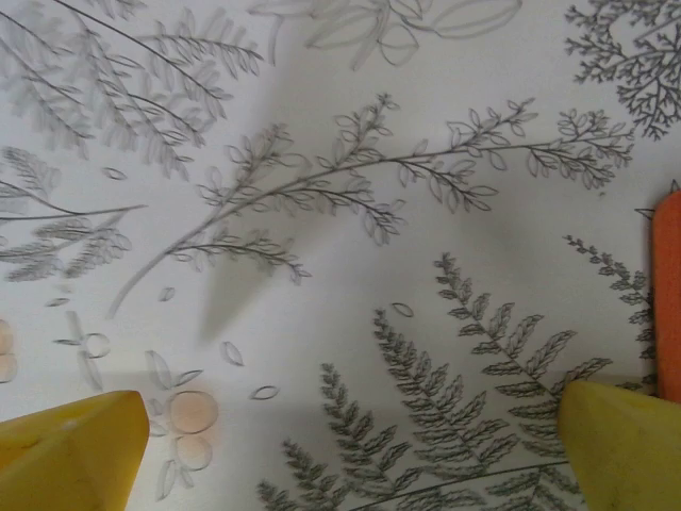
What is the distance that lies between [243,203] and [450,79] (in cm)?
5.8

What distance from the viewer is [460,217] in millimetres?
96

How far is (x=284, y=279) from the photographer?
100mm

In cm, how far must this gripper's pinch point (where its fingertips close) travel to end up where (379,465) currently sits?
1.7

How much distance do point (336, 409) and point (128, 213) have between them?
2.82 inches

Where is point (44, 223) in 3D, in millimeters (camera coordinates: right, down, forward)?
(-79, -9, 107)

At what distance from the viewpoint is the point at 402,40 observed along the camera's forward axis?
9.8 cm

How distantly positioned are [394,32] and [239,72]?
0.04m

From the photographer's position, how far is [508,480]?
0.310ft

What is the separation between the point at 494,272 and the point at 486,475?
0.154ft

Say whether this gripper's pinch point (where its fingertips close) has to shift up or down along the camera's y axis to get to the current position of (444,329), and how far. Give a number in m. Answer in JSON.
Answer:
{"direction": "up", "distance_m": 0.017}

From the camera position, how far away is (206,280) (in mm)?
103

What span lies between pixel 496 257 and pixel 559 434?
0.04m

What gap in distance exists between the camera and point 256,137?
102 mm

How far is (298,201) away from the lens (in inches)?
3.95

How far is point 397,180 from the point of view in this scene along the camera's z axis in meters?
0.10

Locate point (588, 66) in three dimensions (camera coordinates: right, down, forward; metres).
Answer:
(0.056, -0.043, 0.093)

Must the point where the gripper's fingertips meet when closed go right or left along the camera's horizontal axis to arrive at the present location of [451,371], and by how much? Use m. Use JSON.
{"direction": "right", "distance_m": 0.023}

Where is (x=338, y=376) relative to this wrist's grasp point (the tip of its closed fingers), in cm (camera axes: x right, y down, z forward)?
(-0.3, -0.6, 0.5)

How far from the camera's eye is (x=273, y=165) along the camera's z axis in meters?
0.10

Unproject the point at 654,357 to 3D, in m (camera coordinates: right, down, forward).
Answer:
(0.069, 0.022, 0.091)

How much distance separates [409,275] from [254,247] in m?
0.04
